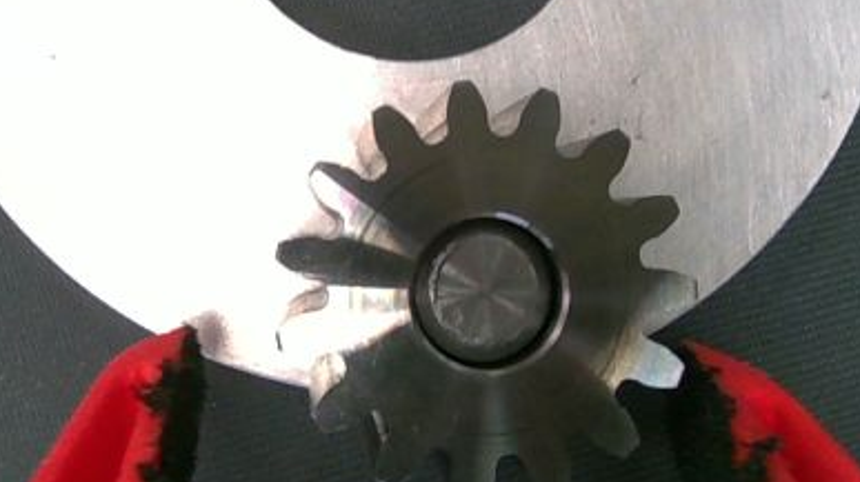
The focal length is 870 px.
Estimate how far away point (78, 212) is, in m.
0.11
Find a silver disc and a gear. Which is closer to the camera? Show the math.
Silver disc: pixel (141, 105), depth ≈ 11.4 cm
Gear: pixel (476, 325), depth ≈ 8.8 cm
Depths: 8.8 < 11.4
Closer: gear
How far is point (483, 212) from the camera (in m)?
0.09
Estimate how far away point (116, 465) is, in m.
0.08
